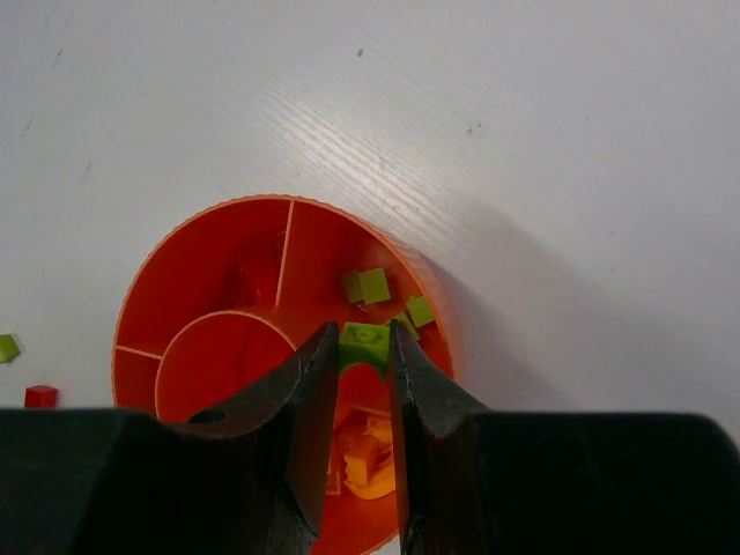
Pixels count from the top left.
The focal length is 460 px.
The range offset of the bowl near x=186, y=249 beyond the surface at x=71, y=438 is 16.7 cm.
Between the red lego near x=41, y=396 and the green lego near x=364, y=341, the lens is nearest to the green lego.
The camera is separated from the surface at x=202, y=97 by 29.3 cm.
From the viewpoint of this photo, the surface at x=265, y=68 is 28.2 cm away.
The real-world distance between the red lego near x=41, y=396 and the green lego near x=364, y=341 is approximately 29.4 cm.
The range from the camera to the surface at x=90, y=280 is 31.5 cm.
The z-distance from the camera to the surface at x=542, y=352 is 24.2 cm.
